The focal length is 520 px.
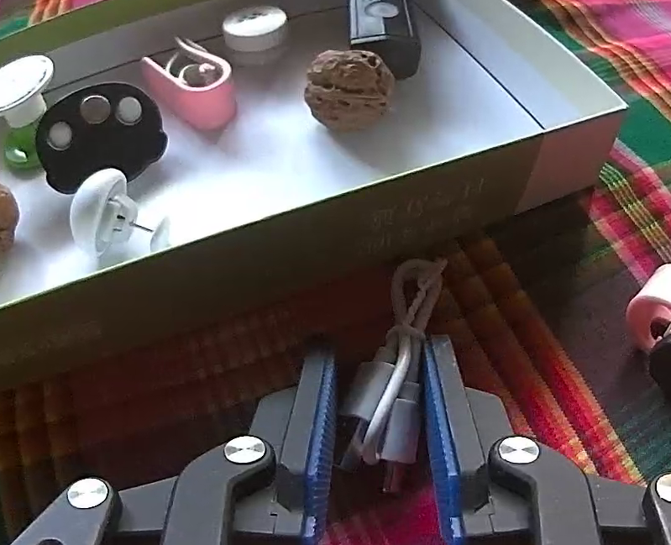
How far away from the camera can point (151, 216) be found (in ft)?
0.524

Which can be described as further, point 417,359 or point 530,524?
point 417,359

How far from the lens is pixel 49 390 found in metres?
0.127

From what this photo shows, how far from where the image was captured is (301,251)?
0.411 ft

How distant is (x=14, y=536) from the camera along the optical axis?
0.343 ft

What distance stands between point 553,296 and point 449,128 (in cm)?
7.3

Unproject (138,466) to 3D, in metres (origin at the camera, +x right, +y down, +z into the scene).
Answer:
(-0.050, 0.049, 0.117)

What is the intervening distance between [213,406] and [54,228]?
86mm

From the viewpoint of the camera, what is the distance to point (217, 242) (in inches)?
4.35

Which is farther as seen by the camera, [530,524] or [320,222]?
[320,222]

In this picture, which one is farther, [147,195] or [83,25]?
[83,25]

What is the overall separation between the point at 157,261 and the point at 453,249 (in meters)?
0.085

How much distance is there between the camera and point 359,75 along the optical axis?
15.8 cm

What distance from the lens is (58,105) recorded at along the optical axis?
0.156 metres

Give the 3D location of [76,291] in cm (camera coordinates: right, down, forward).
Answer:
(-5.8, 0.5, 10.5)

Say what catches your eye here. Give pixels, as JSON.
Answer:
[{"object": "white cable", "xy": [392, 388]}]

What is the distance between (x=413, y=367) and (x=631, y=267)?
8.2 cm

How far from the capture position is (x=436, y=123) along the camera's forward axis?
0.180 meters
